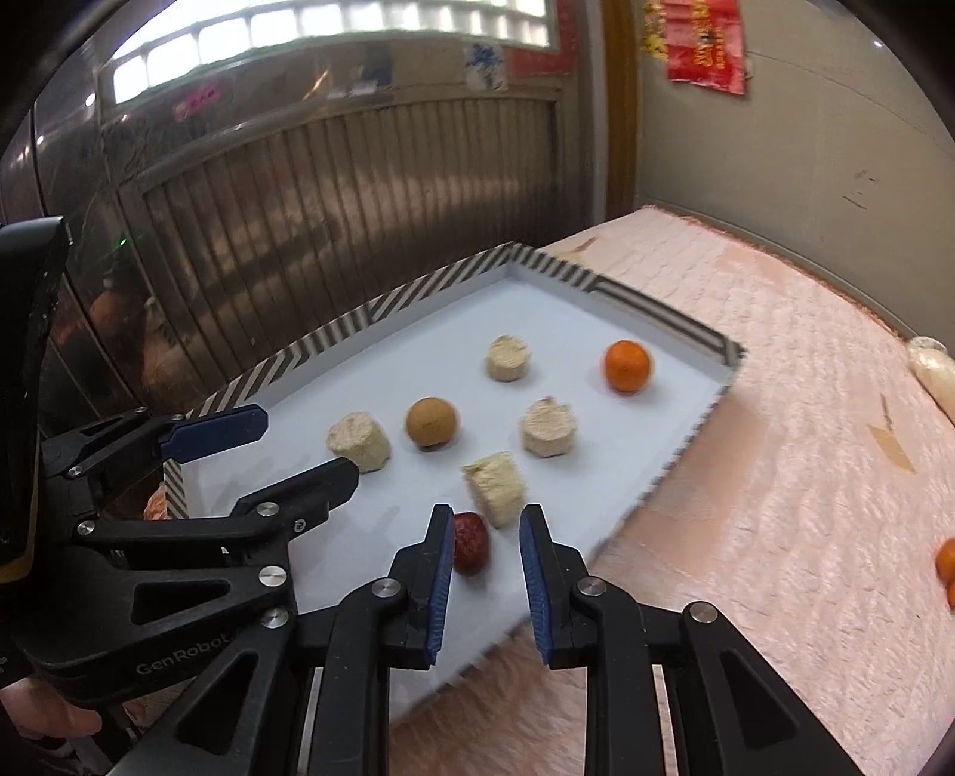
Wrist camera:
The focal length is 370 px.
**In a mirror-image copy of the picture, is the orange mandarin at 625,366 farther right than the brown round fruit at 431,422?
(a) no
(b) yes**
a

**Measuring horizontal pixel position from the image's left edge, is the brown round fruit at 431,422 farther from that edge than the orange mandarin at 625,366?
(a) yes
(b) no**
b

